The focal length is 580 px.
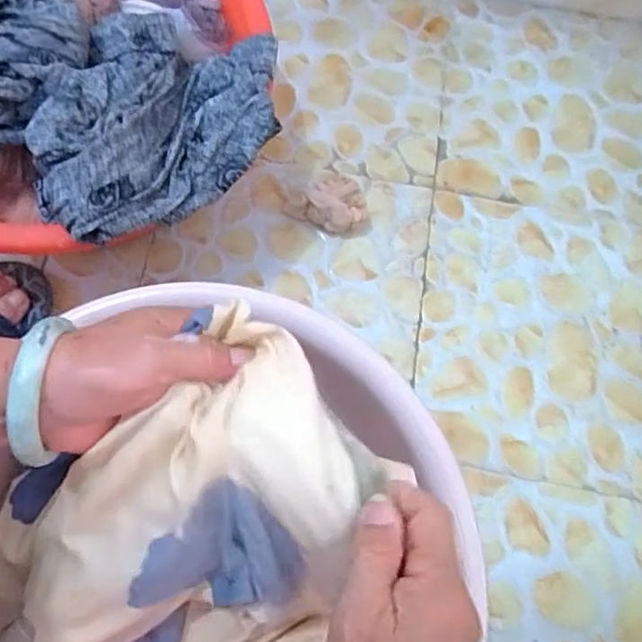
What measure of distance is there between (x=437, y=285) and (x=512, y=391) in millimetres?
129

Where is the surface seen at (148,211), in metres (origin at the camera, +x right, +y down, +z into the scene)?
(-0.135, -0.085, 0.435)

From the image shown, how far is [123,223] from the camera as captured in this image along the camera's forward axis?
0.428m

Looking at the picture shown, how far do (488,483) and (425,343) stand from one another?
0.471 feet

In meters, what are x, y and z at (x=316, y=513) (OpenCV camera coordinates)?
(-0.003, 0.100, 0.310)

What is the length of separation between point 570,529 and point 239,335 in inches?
16.11

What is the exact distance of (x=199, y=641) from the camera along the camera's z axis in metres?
0.376

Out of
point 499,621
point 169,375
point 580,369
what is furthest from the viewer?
point 580,369

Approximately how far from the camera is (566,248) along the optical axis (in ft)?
2.096

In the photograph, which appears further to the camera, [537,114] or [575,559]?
[537,114]

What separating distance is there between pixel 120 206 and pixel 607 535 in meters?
0.513

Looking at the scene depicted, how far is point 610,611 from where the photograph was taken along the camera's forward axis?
21.38 inches

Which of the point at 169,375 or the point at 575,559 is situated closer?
the point at 169,375

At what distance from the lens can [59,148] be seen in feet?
1.335

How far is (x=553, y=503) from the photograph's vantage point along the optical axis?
56.9cm

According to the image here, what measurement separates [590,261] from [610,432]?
174 mm

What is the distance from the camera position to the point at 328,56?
68.6 cm

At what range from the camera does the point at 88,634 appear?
324 millimetres

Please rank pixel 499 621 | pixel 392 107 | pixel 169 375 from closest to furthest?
pixel 169 375 < pixel 499 621 < pixel 392 107

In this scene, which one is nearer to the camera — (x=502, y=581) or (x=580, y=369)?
(x=502, y=581)

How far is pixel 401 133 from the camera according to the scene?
665 mm

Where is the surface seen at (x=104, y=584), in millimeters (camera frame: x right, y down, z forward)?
(-118, 142, 314)
